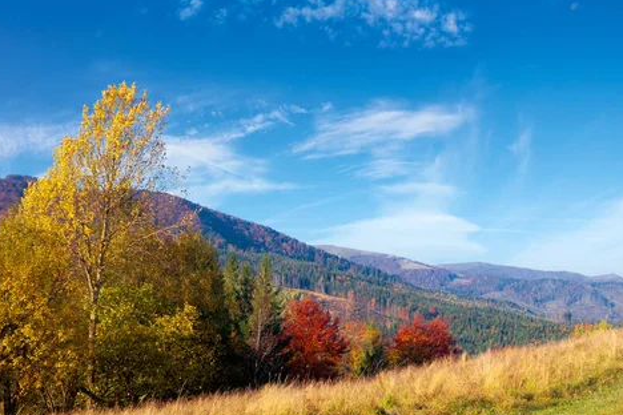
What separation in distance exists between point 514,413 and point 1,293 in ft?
52.7

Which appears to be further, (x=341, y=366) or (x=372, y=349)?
(x=372, y=349)

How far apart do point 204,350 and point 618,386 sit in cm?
1740

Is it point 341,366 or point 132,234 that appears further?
point 341,366

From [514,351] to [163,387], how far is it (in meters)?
15.6

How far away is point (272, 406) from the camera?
1055 centimetres

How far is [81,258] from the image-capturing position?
1858 cm

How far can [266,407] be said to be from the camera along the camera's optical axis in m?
10.5

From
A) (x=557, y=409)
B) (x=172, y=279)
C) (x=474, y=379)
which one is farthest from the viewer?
(x=172, y=279)

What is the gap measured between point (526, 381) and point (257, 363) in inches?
1346

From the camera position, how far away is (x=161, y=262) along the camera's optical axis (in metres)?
29.8

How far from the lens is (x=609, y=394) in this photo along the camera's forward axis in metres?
11.6

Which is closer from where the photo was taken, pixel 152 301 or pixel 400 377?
pixel 400 377

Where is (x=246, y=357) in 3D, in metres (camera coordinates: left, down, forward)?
(6.19, 14.42, 43.80)

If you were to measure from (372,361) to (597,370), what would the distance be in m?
52.4

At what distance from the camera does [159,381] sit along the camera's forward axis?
797 inches

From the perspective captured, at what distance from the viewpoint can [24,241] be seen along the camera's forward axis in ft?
59.8

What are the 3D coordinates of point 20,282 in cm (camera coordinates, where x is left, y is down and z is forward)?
(968, 251, 1536)

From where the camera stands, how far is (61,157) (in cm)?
1768

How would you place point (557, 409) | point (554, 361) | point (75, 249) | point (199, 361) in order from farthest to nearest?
point (199, 361) > point (75, 249) > point (554, 361) > point (557, 409)

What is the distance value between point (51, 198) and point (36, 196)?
809 millimetres

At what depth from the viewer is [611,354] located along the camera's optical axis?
16.1 m

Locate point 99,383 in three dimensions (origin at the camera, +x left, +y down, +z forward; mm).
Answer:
(8922, 7425, 19321)
